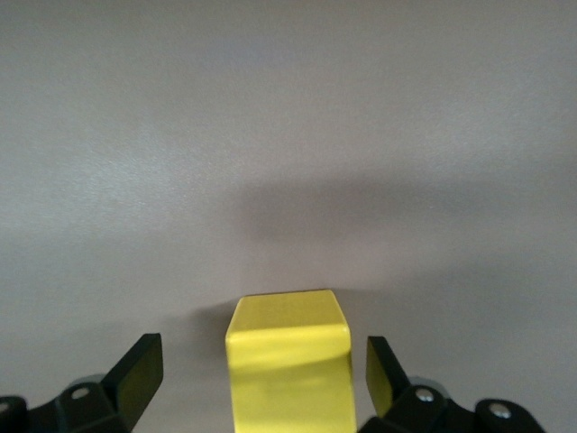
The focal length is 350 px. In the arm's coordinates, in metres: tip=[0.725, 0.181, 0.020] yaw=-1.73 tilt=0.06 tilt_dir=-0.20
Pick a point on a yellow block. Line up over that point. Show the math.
Yellow block: pixel (288, 362)
Going straight down, the gripper lands at: (267, 344)
Gap right in the image ≈ 0.010 m
Gap up in the image ≈ 0.006 m (measured in the arm's xy plane; from this camera angle, the point appears below the landing spot)
Image right, in the arm's axes = (cos(yaw), sin(yaw)) = (cos(-1.73), sin(-1.73)) = (-0.159, -0.987)
Image up, in the arm's axes = (-sin(yaw), cos(yaw)) = (0.987, -0.159)
Move = gap right · image right + gap up · image up = 0.010 · (-0.159, -0.987) + 0.006 · (0.987, -0.159) = (0.004, -0.011) m
Goal = tip + move = (0.725, 0.181) + (0.004, -0.011) = (0.729, 0.170) m
Length of the move = √(0.004² + (-0.011)²) = 0.012 m
Lined up before the move (within 0.02 m)? 0.012 < 0.02, so yes
